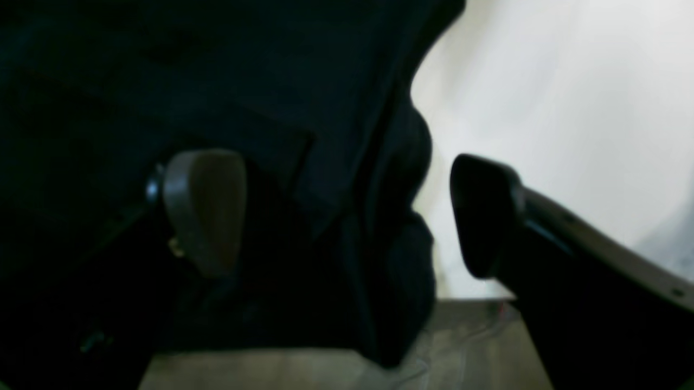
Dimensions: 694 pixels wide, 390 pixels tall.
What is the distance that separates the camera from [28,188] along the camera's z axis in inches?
4.72

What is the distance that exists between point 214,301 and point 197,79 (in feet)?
0.318

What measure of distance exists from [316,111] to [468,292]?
13.5 centimetres

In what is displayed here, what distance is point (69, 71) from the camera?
11.9 cm

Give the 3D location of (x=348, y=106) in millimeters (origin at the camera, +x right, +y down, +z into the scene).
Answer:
(0, -33, 111)

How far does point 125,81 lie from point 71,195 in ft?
0.174

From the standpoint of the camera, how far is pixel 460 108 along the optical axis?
155 millimetres

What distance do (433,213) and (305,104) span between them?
9.1 cm

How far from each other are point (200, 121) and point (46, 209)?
70mm

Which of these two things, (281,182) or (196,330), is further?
(196,330)

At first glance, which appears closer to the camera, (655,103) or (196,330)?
(196,330)

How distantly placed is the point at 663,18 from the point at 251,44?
0.234 meters

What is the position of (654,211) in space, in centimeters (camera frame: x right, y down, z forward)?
(19.6, 1.0, 18.7)

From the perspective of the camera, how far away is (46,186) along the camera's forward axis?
122 mm

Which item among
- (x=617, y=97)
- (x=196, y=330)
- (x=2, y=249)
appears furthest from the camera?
(x=617, y=97)

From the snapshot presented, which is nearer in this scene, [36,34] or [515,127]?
[36,34]

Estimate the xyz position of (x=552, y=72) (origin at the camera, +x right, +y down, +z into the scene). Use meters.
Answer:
(0.112, -0.067, 0.161)

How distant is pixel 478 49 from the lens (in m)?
0.152

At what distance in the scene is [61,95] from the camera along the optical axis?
12.0 cm

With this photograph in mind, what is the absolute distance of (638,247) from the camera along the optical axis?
0.619 ft

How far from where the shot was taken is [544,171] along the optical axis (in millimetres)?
169

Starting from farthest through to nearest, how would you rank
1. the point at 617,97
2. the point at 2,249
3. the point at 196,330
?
1. the point at 617,97
2. the point at 196,330
3. the point at 2,249

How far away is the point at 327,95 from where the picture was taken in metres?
0.111
